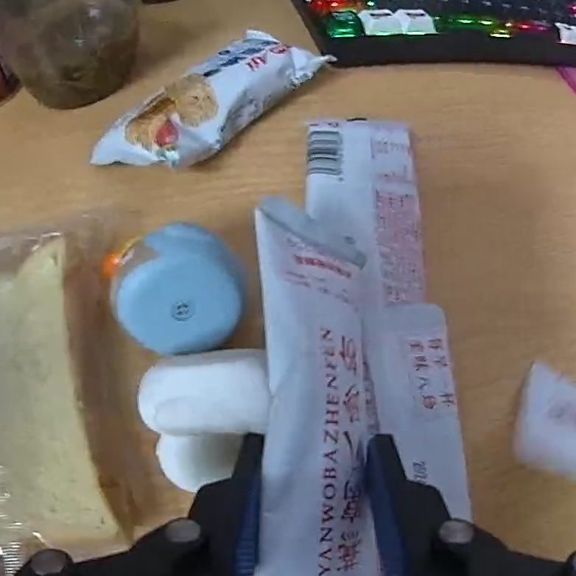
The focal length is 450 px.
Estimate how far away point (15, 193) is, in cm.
17.5
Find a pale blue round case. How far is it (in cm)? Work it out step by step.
Location: (179, 289)
Edges: (111, 296), (246, 281)
Apparent span = √((246 − 111)² + (296 − 281)²) = 136 px
Actual span ≈ 4.2 cm
Distance = focal length × actual span / apparent span = 450 × 4.2 / 136 = 13.9 cm
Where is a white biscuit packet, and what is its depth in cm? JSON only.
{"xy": [208, 98], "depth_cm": 17.1}
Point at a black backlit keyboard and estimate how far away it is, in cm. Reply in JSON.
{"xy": [450, 9], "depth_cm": 23.5}
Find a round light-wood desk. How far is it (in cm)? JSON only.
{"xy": [539, 230], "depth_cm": 20.2}
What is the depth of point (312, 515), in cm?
10.3
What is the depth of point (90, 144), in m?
0.19
